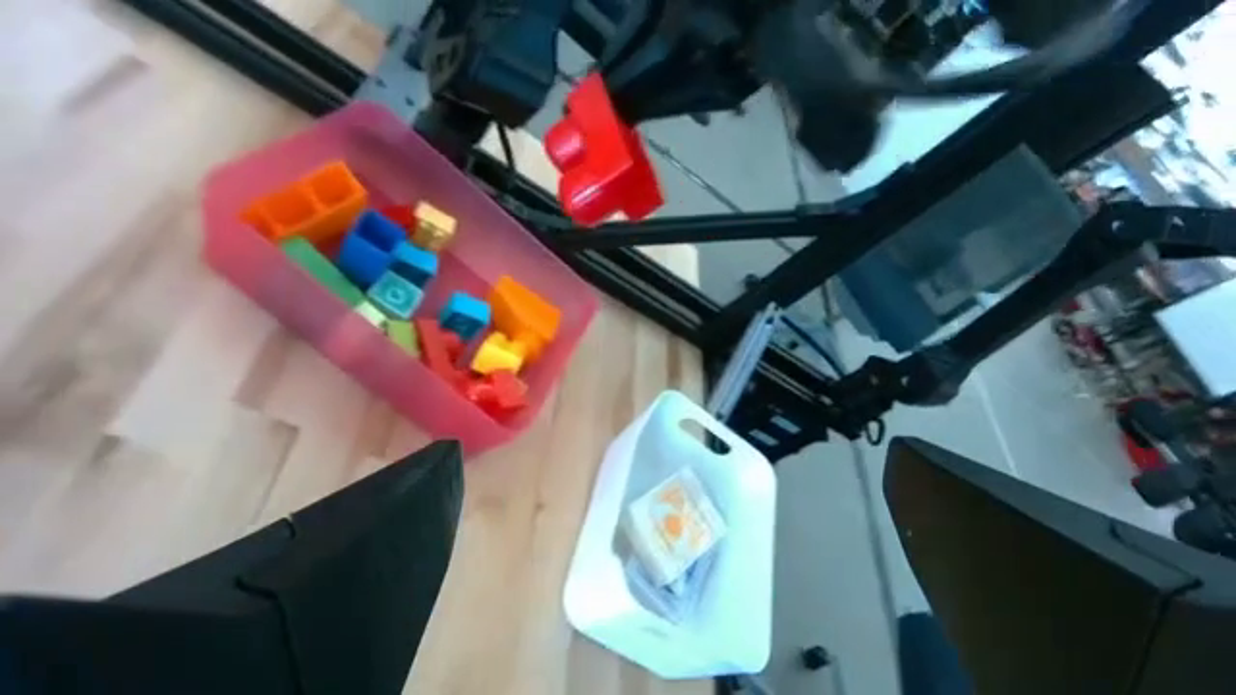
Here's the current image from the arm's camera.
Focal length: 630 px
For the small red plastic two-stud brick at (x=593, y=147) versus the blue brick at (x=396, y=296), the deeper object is the blue brick.
